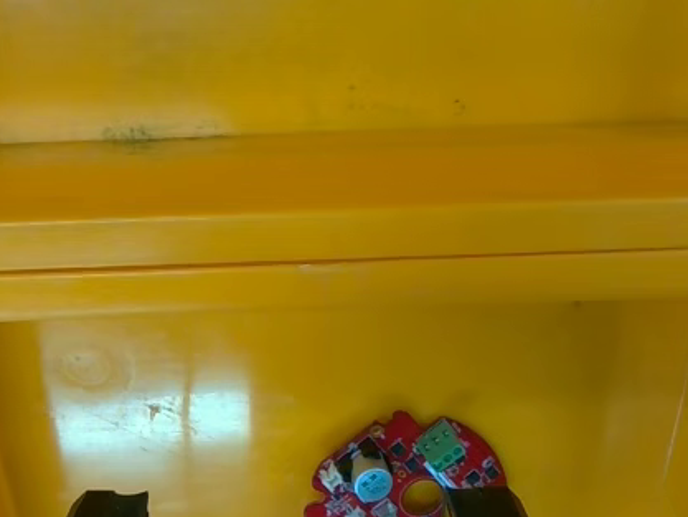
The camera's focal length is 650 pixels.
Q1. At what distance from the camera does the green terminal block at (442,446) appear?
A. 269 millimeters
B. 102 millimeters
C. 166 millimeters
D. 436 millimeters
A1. A

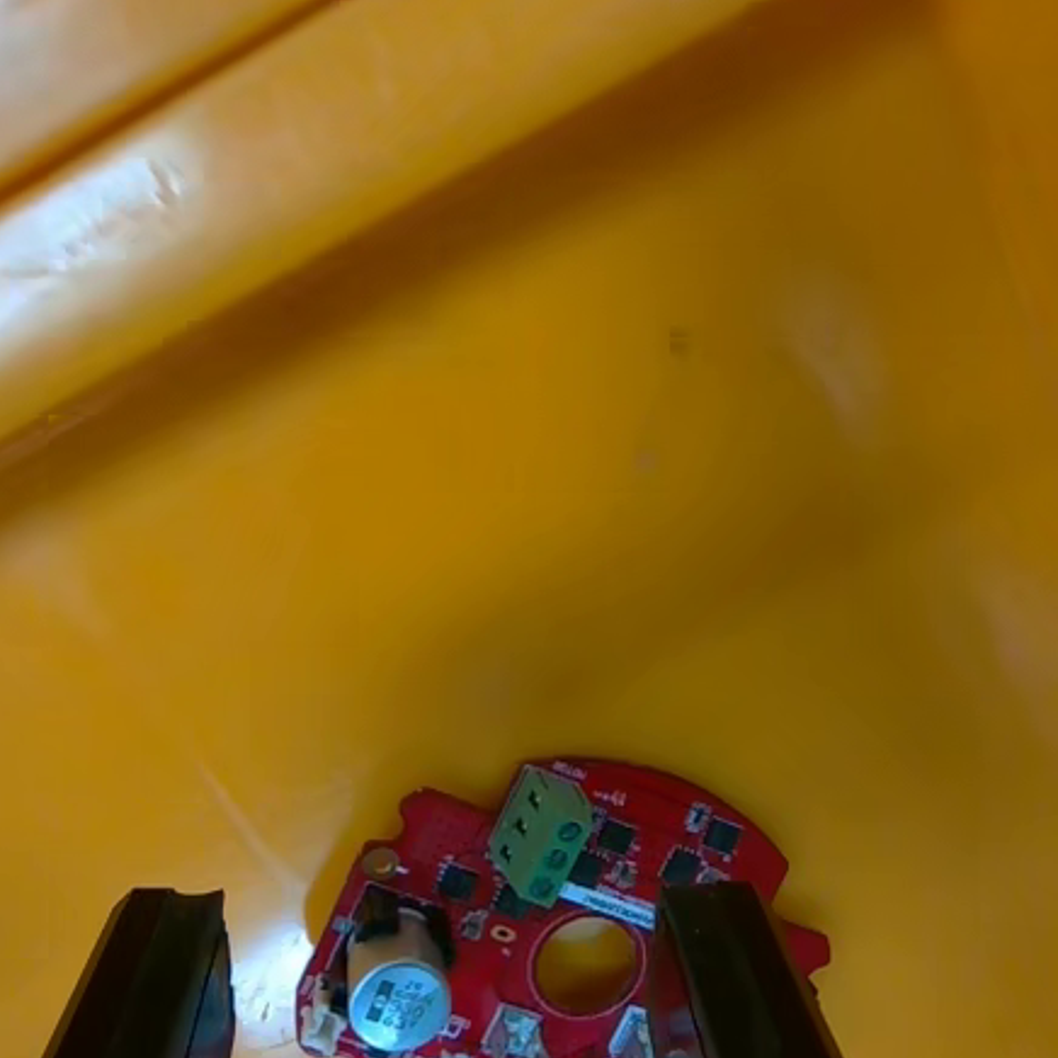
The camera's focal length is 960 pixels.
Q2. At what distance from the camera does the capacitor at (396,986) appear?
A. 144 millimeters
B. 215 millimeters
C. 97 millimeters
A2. A

